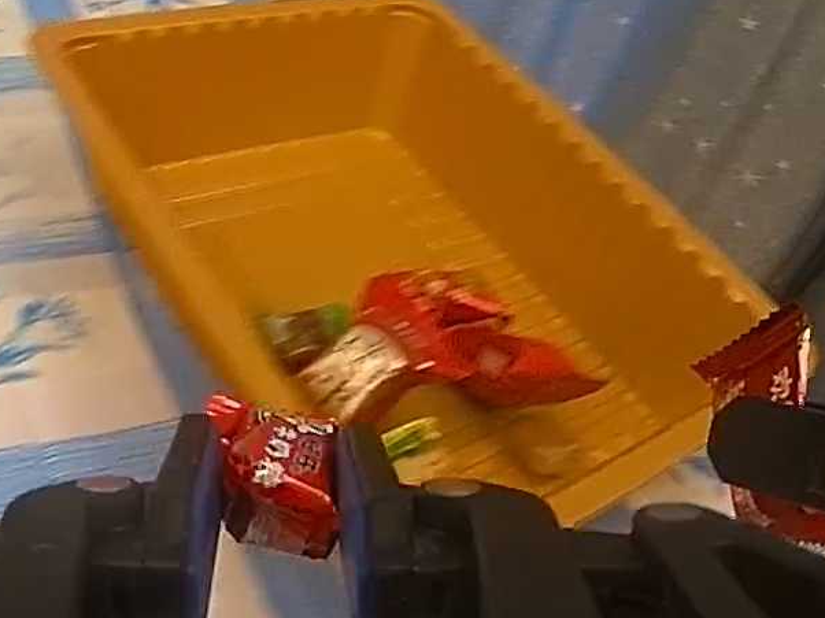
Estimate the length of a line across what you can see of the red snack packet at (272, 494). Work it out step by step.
True size ≈ 2.1 cm
Edge pixels: (270, 410), (274, 548)
Size in the image = √((274 - 270)² + (548 - 410)²) = 138 px
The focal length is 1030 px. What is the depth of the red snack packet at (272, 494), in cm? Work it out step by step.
Depth = focal length · true size / size in the image = 1030 · 2.1 / 138 = 15.7 cm
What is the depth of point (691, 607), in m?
0.076
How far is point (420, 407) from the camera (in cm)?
37.6
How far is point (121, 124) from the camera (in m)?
0.431
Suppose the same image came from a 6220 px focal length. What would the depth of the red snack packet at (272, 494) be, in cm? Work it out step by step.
Depth = focal length · true size / size in the image = 6220 · 2.1 / 138 = 94.7 cm
